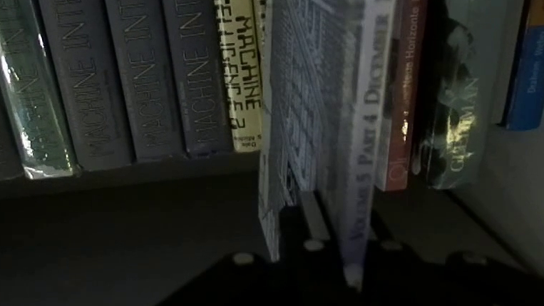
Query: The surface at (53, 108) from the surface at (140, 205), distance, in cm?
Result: I get 19.0 centimetres.
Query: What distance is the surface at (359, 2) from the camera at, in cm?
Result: 10.8 centimetres or so.
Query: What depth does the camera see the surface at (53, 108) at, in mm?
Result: That's 355 millimetres.
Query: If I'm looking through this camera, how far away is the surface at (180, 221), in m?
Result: The camera is 0.489 metres from the surface at (180, 221).
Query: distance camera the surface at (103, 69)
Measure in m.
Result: Maybe 0.348 metres.
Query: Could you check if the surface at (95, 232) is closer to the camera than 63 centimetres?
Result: yes
